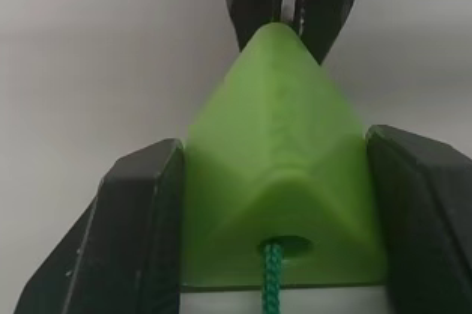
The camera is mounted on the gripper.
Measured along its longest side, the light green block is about 0.042 metres.
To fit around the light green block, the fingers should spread 0.028 metres.
